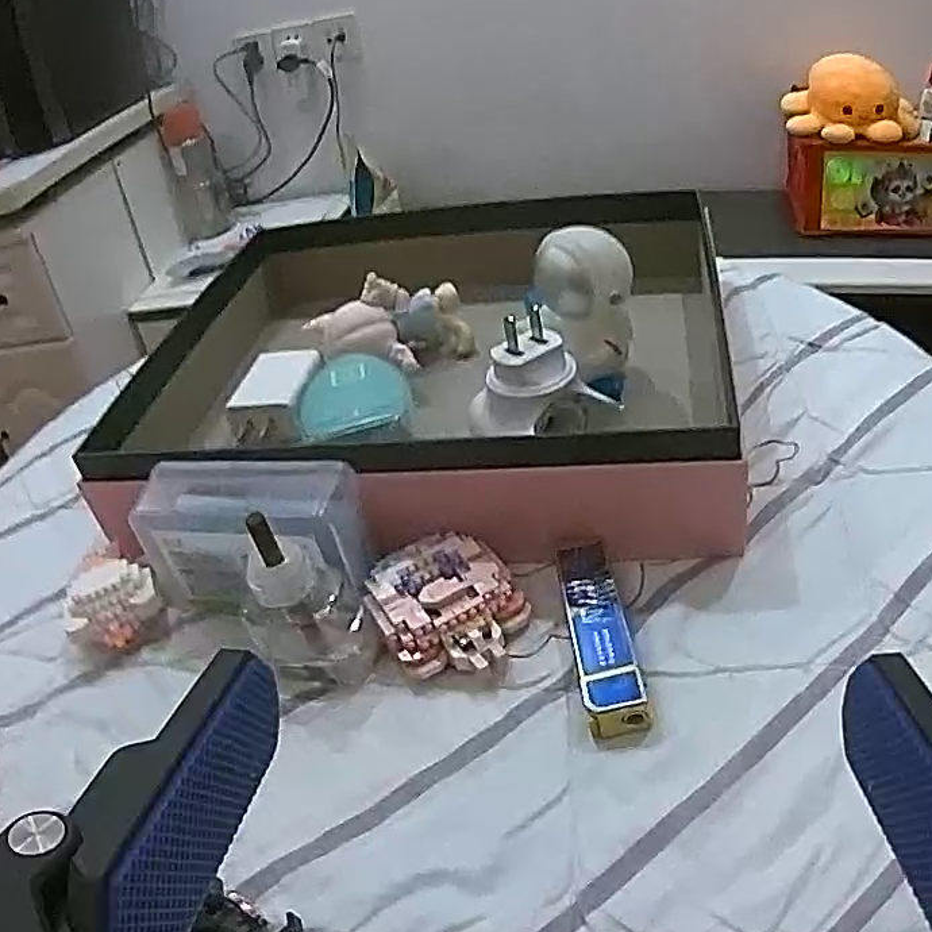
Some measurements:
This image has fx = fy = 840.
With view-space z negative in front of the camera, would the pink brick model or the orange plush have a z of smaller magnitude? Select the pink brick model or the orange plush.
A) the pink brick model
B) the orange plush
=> A
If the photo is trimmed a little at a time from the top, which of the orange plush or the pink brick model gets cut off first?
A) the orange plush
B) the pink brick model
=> A
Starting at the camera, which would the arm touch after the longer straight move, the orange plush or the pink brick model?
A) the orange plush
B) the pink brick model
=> A
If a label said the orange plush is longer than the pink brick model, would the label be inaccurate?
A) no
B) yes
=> A
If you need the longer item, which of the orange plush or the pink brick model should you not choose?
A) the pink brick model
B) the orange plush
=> A
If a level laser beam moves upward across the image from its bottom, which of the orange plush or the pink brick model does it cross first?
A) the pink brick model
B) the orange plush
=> A
